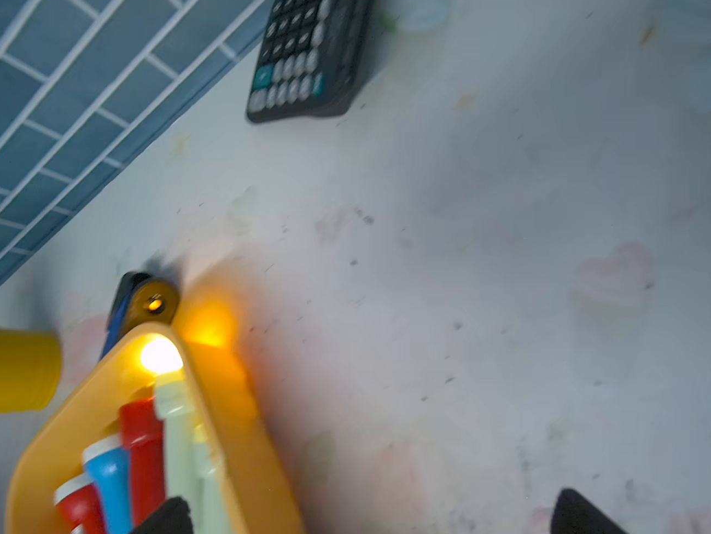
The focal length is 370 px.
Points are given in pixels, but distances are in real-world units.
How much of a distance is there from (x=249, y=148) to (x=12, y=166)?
0.34 m

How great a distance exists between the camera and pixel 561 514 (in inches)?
3.28

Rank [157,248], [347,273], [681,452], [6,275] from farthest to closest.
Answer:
[6,275] > [157,248] > [347,273] > [681,452]

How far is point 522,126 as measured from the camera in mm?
243

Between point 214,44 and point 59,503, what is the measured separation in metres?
0.44

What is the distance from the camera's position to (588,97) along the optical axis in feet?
0.75

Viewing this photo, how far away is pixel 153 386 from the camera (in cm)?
31.9

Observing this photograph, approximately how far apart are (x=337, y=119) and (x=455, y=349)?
207mm

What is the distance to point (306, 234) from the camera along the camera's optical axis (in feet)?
1.02

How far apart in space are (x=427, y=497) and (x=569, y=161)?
20.8 centimetres

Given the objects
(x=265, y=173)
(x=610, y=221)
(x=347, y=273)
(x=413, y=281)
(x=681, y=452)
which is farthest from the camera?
(x=265, y=173)

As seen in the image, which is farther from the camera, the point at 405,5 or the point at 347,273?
the point at 405,5

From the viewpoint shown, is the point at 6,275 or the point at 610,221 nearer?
the point at 610,221

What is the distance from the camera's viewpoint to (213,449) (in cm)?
21.4

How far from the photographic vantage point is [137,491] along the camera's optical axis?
0.28 metres

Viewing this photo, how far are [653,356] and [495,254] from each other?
94mm

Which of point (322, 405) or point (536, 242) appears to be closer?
point (536, 242)

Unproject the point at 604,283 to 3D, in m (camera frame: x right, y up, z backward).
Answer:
(0.137, -0.009, -0.199)

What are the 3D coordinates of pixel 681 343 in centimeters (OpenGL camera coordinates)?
(16.2, -3.5, -17.8)

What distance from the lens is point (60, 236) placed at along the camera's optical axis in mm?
536

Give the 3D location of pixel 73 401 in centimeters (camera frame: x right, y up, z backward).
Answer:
(-23.7, -10.6, -30.7)

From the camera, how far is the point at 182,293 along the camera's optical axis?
0.38 m

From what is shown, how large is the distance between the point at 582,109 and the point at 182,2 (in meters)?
0.36
